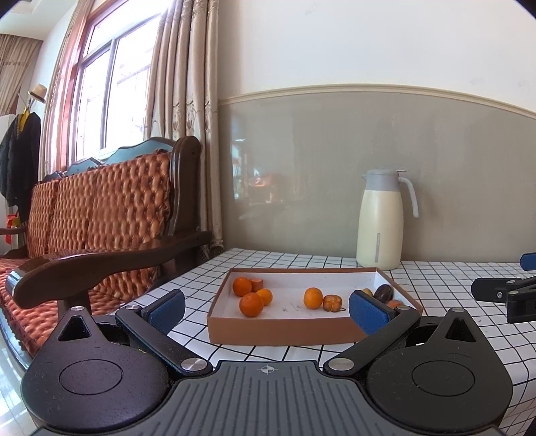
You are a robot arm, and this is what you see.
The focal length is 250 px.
Input: If your eyes travel up the frame, which of the large orange at (250,305) or the cream thermos jug is the final one they meet?
Output: the cream thermos jug
Input: If the large orange at (250,305) should be pushed away from the cream thermos jug, do the fingers go on its left or right side in the camera image?
Output: right
Input: If the wrist camera rolled 180 degrees about its lens axis, on which side of the cream thermos jug would the large orange at (250,305) appear, right or left?
Output: right
